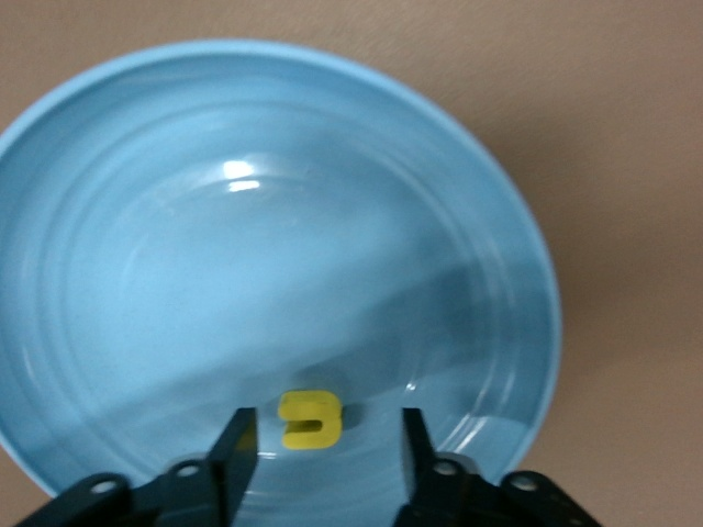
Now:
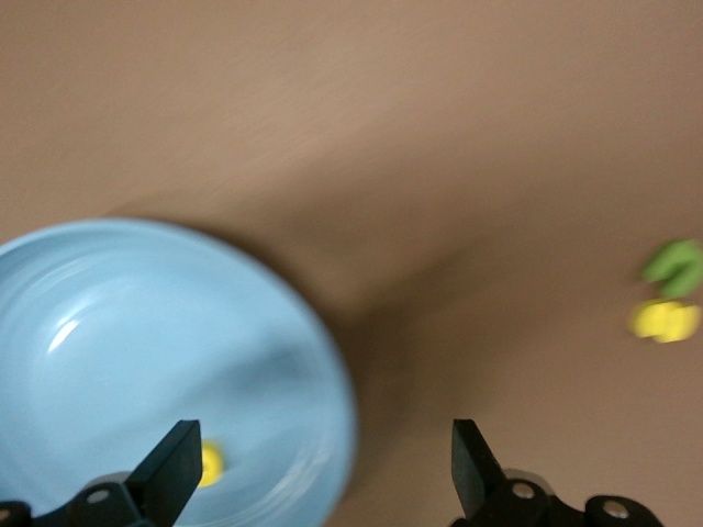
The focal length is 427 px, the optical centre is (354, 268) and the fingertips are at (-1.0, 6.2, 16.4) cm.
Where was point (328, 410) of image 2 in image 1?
[514, 372]
